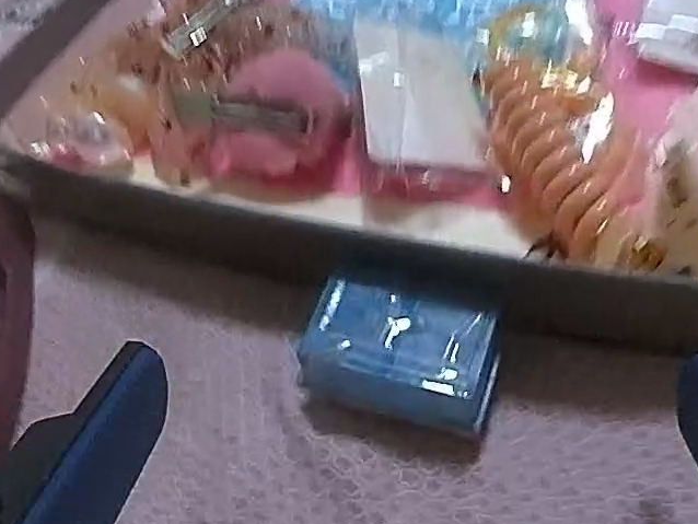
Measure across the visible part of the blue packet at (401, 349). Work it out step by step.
Physical span ≈ 3.0 cm
Endpoints: (384, 418), (417, 290)
Apparent span = √((417 − 384)² + (418 − 290)²) = 132 px
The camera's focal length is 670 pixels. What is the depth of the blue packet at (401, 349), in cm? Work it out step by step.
Depth = focal length × physical span / apparent span = 670 × 3.0 / 132 = 15.2 cm
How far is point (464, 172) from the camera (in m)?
0.196
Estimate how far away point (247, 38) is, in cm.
23.1
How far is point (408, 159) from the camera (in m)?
0.190
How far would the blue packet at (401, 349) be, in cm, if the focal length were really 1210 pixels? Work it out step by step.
Depth = focal length × physical span / apparent span = 1210 × 3.0 / 132 = 27.5 cm
